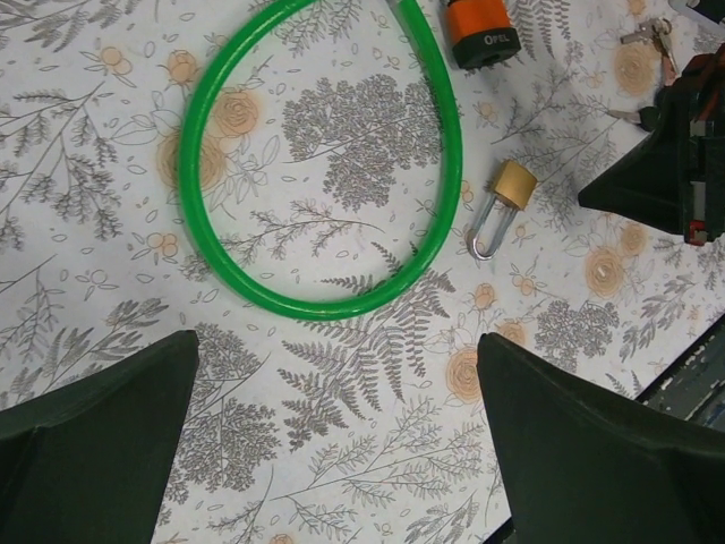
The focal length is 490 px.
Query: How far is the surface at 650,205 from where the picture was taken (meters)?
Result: About 0.338 m.
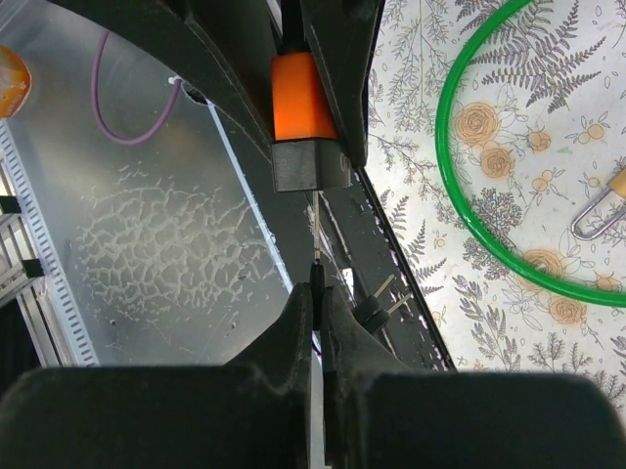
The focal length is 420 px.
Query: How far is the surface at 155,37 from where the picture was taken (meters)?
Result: About 0.100 m.
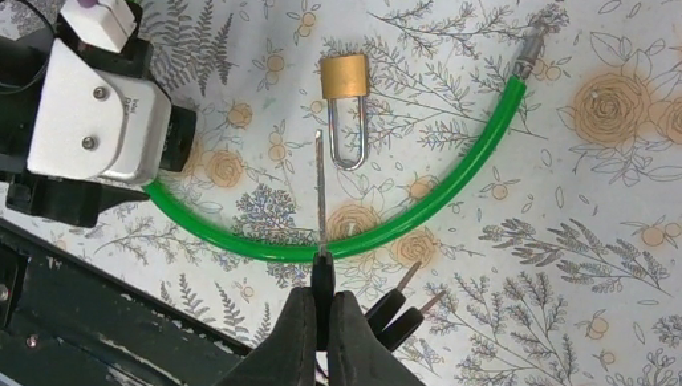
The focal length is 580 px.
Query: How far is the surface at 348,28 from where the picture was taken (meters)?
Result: About 0.384 m.
